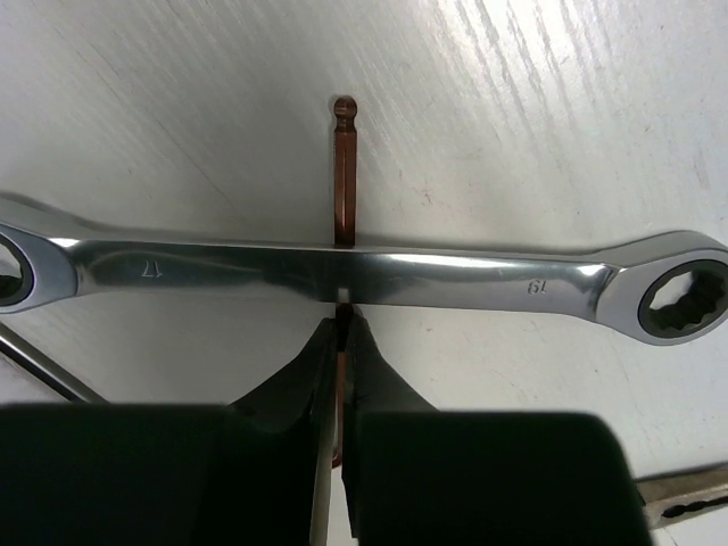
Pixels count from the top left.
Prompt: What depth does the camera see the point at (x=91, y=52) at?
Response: 105 millimetres

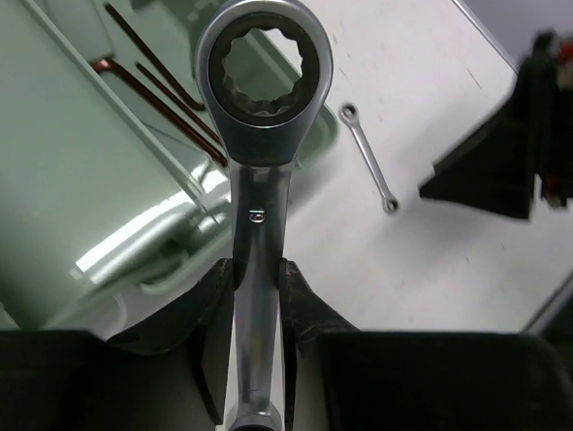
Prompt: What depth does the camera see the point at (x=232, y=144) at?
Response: 112 millimetres

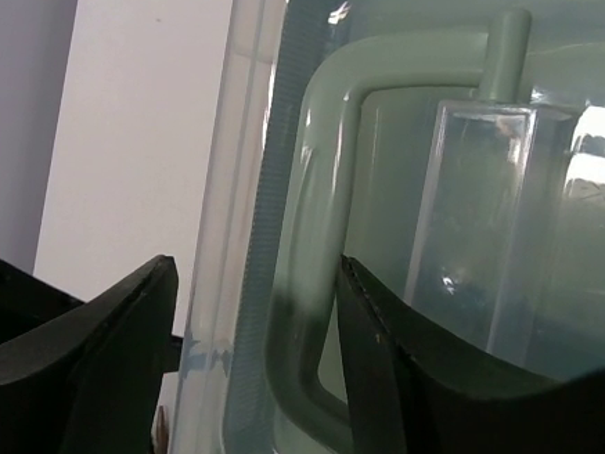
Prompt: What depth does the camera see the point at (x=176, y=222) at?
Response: 517 millimetres

